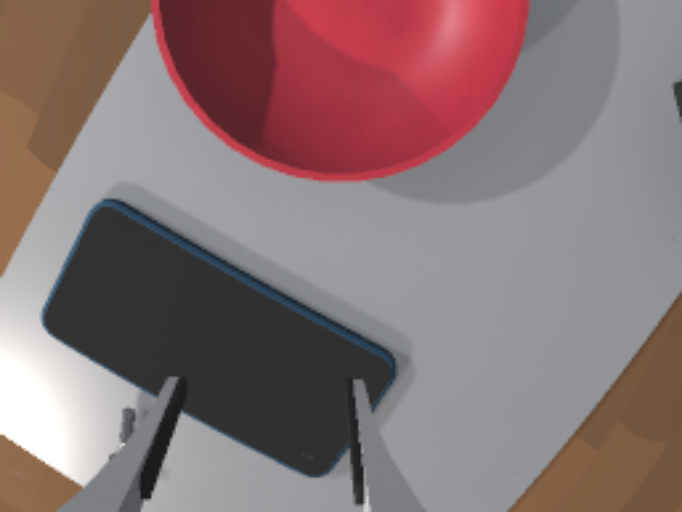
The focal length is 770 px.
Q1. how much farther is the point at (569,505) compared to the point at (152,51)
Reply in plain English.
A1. I'd say 2.3 inches.

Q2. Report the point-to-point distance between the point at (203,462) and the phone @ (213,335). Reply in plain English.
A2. Close to 2.6 inches.

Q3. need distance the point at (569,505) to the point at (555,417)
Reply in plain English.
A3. My estimate is 2.0 inches.

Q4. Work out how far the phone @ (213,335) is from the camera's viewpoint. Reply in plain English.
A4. I'd estimate 12.2 inches.

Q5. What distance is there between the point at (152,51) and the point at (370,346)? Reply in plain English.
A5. Approximately 5.7 inches.

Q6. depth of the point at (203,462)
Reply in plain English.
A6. Roughly 13.2 inches from the viewpoint.

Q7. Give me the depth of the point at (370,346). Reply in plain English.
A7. Depth: 12.2 inches.

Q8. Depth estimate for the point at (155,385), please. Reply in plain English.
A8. 12.4 inches, roughly.

